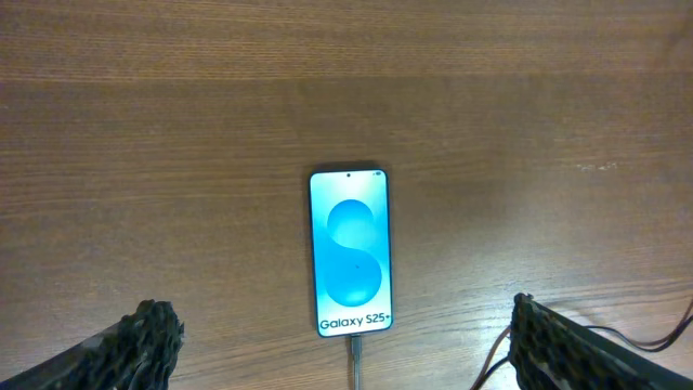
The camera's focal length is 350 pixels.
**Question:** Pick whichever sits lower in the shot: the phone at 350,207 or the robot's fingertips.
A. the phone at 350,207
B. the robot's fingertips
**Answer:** B. the robot's fingertips

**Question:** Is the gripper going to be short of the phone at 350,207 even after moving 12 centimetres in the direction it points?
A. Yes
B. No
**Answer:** A. Yes

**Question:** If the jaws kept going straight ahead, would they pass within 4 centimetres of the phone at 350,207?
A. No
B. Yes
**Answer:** A. No

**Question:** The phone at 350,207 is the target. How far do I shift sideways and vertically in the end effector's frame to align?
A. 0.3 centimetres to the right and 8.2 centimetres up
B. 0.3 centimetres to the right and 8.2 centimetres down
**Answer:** B. 0.3 centimetres to the right and 8.2 centimetres down

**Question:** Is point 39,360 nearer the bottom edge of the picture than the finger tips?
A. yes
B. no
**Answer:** A. yes

